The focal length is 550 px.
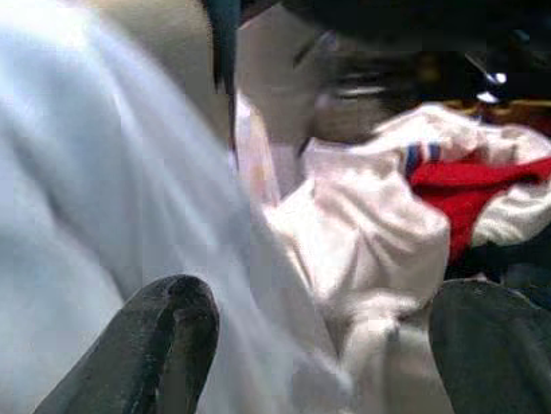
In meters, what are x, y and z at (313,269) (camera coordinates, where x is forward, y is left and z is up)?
(0.434, -0.031, -0.051)

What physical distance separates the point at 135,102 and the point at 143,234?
44 mm

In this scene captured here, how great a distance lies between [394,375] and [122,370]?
0.412 meters

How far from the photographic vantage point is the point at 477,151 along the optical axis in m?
0.525

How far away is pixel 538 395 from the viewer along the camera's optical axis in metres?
0.063

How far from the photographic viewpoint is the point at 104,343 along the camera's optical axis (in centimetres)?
7.5

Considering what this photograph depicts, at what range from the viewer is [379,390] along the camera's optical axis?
448mm

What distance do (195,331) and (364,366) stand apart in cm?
38.1

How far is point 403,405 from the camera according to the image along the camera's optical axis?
1.471 feet

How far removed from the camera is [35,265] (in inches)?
5.58

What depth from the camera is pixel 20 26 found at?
0.514ft

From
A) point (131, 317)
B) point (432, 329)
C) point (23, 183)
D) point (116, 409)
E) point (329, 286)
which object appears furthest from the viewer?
point (329, 286)

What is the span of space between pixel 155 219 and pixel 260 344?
2.73 inches

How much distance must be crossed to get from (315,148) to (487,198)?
0.162 meters

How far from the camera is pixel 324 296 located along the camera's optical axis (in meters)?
0.435

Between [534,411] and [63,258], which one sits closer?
[534,411]

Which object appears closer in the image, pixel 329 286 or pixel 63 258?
pixel 63 258

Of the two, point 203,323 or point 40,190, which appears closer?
point 203,323

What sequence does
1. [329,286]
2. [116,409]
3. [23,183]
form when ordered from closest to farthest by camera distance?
[116,409] → [23,183] → [329,286]

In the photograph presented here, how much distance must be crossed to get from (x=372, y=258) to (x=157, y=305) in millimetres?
375

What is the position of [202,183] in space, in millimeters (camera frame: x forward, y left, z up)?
(206, 28, 8)

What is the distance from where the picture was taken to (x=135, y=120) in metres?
0.182

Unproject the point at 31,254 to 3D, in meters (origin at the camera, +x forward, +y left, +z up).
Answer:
(0.142, 0.064, -0.013)
